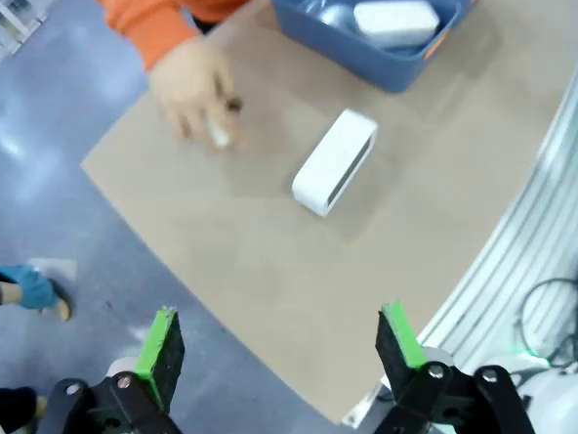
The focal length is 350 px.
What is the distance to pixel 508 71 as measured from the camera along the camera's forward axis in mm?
516

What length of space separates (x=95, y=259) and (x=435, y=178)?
1.54 meters

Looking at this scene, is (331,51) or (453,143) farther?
(331,51)

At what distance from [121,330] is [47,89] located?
1709 mm

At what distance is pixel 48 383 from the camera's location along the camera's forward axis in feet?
4.42

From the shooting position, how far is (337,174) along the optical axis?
425 millimetres

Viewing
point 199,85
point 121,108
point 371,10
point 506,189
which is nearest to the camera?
point 199,85

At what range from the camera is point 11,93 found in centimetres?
196.0

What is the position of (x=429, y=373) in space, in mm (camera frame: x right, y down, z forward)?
(42, 47, 94)

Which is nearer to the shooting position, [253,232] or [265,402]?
[253,232]

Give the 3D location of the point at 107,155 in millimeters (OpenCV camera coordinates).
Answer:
(-319, -109, 562)

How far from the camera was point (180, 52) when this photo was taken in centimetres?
38.3

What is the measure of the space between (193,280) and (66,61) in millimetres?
2324

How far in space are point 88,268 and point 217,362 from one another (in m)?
0.77

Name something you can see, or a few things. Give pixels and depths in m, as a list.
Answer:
- table [263,246]: 0.486 m
- basket [359,68]: 0.516 m

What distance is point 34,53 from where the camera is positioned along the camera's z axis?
204.3 cm

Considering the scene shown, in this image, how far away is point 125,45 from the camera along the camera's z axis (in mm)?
1873

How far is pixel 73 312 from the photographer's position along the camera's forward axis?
143.3 cm
